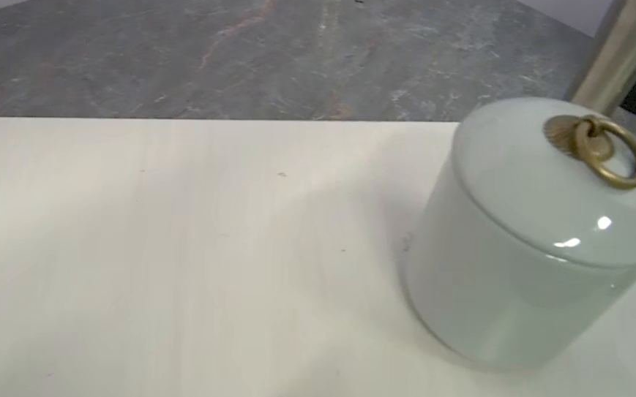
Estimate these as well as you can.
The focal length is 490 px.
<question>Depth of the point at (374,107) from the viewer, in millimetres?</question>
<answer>about 426 millimetres</answer>
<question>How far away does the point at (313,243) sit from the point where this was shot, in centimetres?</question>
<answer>about 24.0 centimetres</answer>
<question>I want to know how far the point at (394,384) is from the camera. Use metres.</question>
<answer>about 0.201 metres</answer>
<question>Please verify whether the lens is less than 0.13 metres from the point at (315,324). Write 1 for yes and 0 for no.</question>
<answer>0</answer>
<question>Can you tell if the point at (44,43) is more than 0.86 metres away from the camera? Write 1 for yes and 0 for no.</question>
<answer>0</answer>
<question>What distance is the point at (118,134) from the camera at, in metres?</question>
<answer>about 0.267 metres</answer>
